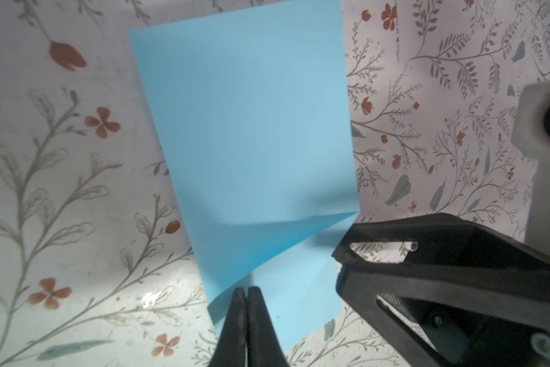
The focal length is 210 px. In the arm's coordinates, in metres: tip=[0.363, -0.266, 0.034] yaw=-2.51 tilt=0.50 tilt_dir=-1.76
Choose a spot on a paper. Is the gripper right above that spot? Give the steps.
Paper: at (242, 75)
Where the gripper would land: (230, 270)
Gap right in the image ≈ 0.004 m
Gap up in the image ≈ 0.096 m
Image right, in the arm's axes = (cos(yaw), sin(yaw)) = (cos(-2.51), sin(-2.51)) = (-0.807, -0.590)
Image up, in the arm's axes = (-sin(yaw), cos(yaw)) = (0.590, -0.807)
Move = gap right × image right + gap up × image up = 0.004 × (-0.807, -0.590) + 0.096 × (0.590, -0.807) = (0.053, -0.080) m
Goal = tip + move = (0.363, -0.266) + (0.053, -0.080) = (0.416, -0.346) m
Distance to move = √(0.053² + (-0.080)²) = 0.096 m
Lined up (within 0.02 m)? 0.096 ≥ 0.02, so no
